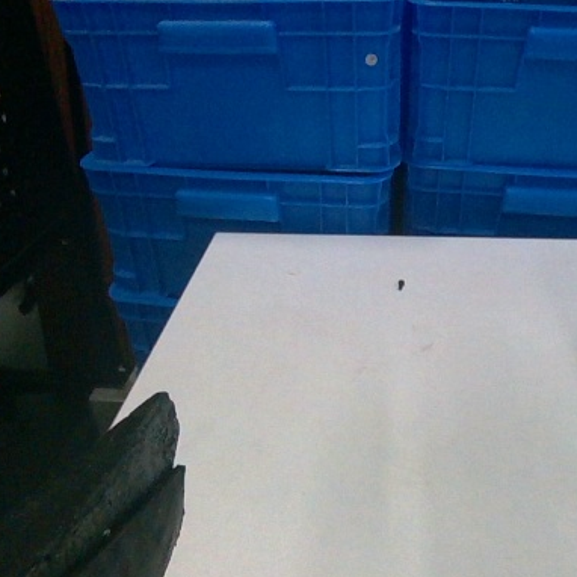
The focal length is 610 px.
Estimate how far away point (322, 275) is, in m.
0.54
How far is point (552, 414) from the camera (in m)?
0.40
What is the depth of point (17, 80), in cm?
89.8
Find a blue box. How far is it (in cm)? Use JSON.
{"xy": [215, 65], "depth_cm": 54.2}
